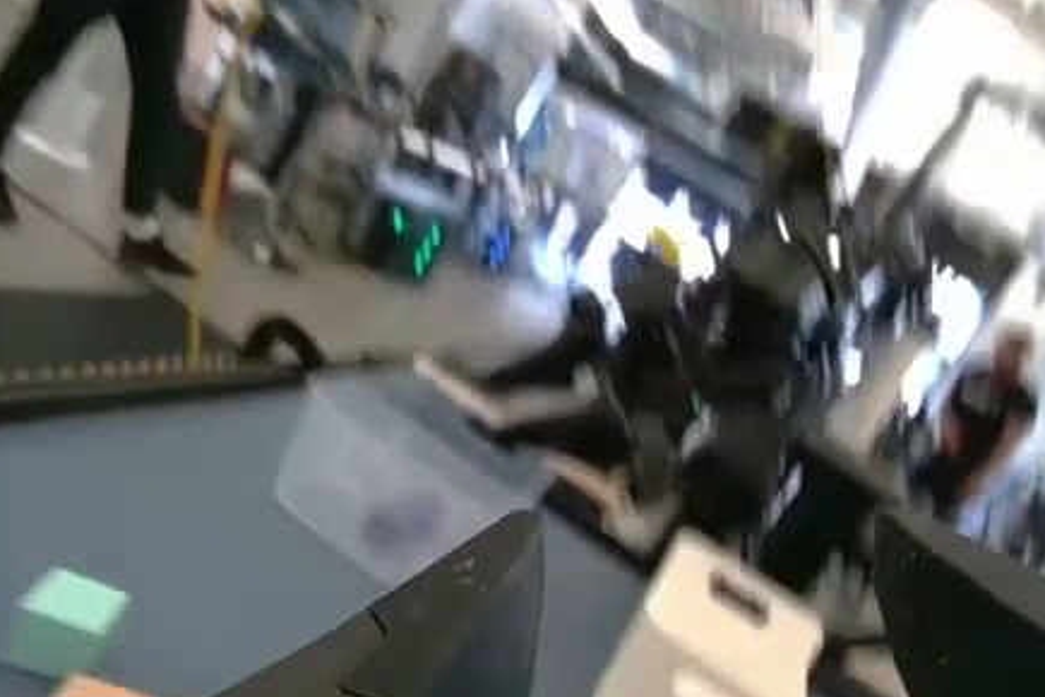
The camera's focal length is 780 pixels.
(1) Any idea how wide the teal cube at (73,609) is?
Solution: Roughly 1.3in.
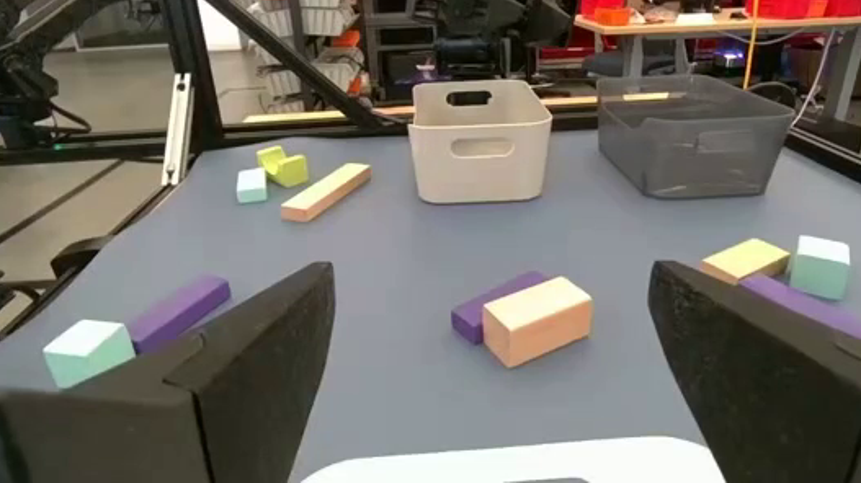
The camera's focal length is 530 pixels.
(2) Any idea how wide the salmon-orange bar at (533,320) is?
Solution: Roughly 1.6in.
